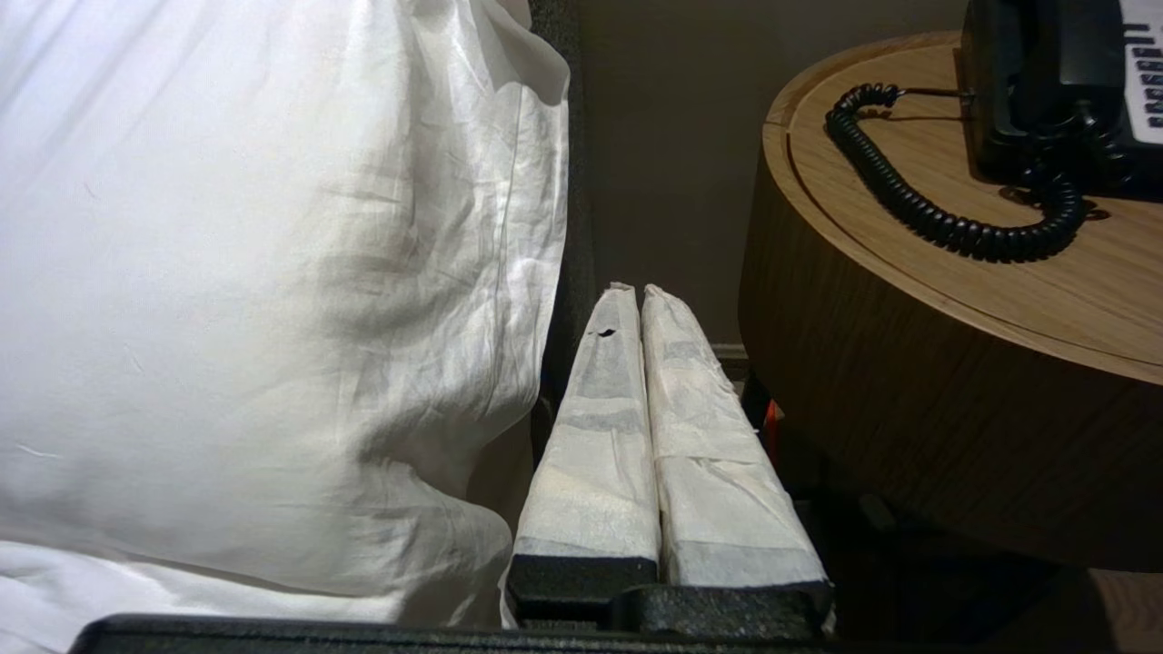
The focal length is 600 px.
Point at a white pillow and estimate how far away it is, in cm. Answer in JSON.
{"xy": [284, 160], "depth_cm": 25.3}
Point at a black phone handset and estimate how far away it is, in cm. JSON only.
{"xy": [1059, 96], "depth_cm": 31.9}
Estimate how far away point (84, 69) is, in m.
0.283
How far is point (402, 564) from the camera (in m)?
0.222
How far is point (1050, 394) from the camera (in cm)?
26.6
